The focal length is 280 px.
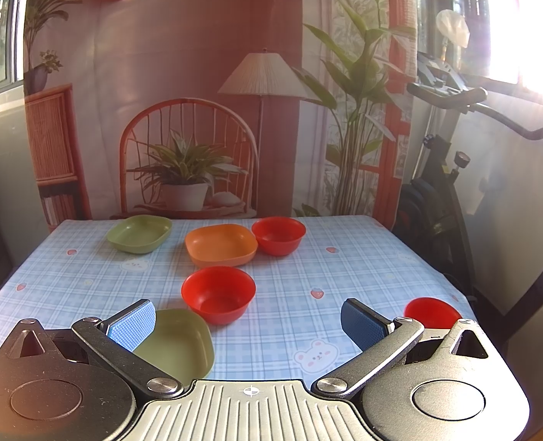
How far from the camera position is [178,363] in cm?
35.1

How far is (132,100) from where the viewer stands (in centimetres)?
69.5

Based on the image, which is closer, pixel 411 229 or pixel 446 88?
pixel 446 88

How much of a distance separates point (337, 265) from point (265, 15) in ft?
2.208

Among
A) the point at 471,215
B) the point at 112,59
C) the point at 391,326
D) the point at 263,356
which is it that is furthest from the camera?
the point at 471,215

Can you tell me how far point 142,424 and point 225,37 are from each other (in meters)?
0.824

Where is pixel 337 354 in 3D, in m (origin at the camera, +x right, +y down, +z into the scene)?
(0.102, 0.199, 0.394)

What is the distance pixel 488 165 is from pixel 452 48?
546mm

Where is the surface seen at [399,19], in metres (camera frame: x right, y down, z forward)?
(0.418, -0.634, 0.683)

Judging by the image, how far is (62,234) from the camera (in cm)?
65.6

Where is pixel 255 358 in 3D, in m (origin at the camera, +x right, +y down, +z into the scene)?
(-0.021, 0.200, 0.386)

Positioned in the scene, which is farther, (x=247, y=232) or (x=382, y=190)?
(x=382, y=190)

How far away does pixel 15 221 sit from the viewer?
112.4cm

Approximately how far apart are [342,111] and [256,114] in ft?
0.847

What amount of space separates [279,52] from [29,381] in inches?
32.84

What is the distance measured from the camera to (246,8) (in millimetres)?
627

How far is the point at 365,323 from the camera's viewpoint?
0.341 feet

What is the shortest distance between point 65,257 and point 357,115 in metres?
0.895

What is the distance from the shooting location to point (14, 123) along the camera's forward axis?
3.059 ft

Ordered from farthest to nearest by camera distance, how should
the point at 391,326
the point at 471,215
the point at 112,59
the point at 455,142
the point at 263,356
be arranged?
the point at 471,215
the point at 455,142
the point at 112,59
the point at 263,356
the point at 391,326

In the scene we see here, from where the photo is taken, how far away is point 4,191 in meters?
1.044

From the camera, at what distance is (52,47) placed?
1.832ft

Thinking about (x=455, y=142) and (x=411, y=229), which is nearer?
(x=455, y=142)
